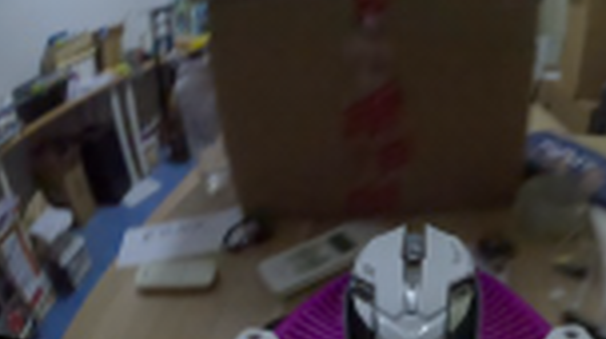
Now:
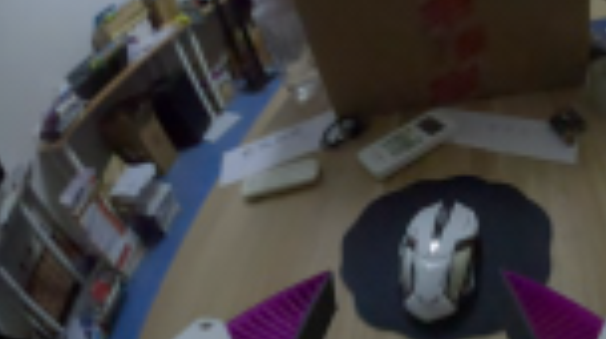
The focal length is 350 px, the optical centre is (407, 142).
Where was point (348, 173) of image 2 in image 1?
[247, 285]
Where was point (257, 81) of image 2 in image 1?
[181, 153]
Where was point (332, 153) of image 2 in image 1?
[232, 258]
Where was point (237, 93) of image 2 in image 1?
[161, 161]
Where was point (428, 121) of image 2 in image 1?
[339, 237]
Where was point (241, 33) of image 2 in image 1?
[173, 100]
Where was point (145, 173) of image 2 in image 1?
[63, 220]
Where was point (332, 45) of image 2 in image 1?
[245, 138]
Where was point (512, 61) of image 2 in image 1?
[439, 178]
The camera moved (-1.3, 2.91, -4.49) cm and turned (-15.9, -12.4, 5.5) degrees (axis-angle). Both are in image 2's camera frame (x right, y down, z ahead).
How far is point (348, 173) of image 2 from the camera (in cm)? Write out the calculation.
In image 1: (247, 285)
Lens distortion: too large to triangulate
Estimated depth ≈ 45.9 cm
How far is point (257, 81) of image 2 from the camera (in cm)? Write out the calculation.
In image 1: (181, 153)
Lens distortion: too large to triangulate
Estimated depth ≈ 245.9 cm
